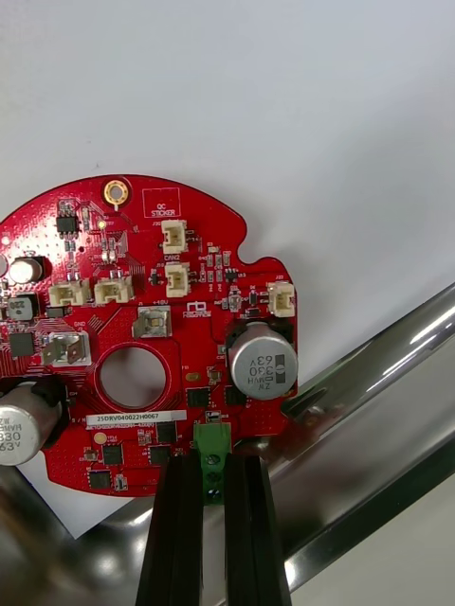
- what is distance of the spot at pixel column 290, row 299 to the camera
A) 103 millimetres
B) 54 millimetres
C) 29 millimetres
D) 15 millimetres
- A
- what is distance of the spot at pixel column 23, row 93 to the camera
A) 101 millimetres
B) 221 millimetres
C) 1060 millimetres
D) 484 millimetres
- A
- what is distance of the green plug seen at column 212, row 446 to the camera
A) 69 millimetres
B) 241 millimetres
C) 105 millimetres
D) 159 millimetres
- C
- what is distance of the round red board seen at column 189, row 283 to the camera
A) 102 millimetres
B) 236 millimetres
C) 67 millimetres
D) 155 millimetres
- A
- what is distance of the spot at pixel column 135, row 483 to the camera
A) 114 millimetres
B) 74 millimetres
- A
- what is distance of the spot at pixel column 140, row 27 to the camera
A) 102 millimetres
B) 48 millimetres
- A
